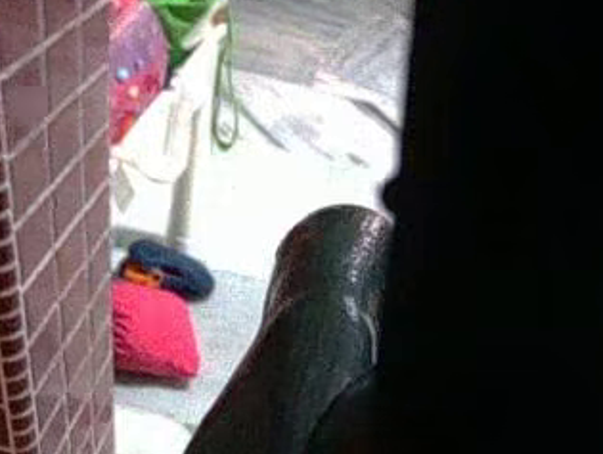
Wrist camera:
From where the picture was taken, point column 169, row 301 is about 43 in away.
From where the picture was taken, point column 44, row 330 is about 23 in away.
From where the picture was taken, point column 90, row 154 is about 24 in away.
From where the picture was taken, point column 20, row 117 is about 19 in away.
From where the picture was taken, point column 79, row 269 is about 25 in away.
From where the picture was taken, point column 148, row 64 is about 34 in away.
